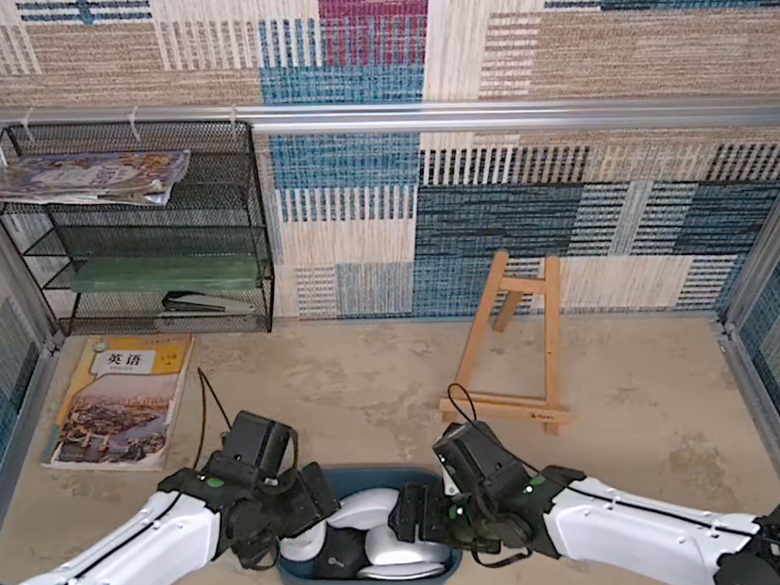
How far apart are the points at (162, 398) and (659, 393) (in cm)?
77.4
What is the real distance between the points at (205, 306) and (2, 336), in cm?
32.5
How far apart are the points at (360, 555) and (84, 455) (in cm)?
43.7
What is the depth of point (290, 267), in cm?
117.6
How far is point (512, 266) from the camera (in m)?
1.19
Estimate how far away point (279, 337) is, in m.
1.22
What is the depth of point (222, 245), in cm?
113.4
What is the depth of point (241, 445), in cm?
71.1
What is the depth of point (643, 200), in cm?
109.8
